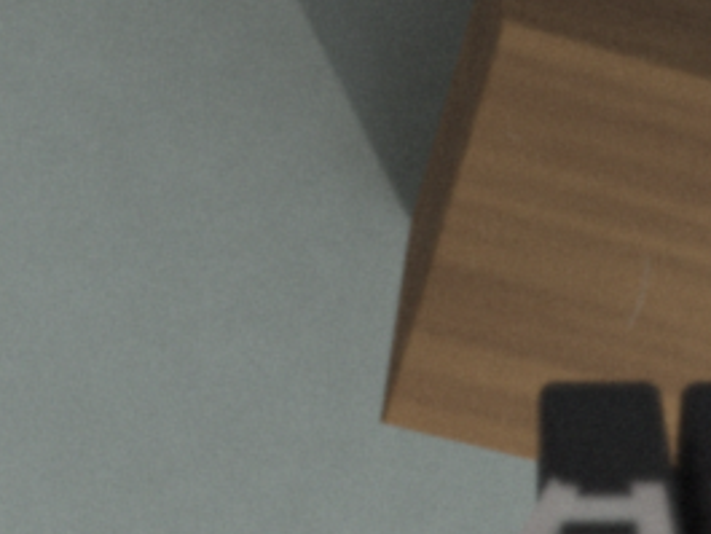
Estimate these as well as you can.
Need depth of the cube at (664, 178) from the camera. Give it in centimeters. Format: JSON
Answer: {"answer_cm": 12.9}
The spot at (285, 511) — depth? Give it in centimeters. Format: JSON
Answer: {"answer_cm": 20.8}
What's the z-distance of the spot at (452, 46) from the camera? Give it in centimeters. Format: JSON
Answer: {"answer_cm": 17.2}
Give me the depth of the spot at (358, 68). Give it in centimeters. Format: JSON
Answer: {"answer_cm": 17.4}
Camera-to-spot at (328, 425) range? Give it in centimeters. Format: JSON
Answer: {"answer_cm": 20.0}
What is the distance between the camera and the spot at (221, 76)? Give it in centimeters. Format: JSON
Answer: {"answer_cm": 17.7}
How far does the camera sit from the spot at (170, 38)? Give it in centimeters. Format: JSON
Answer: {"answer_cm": 17.5}
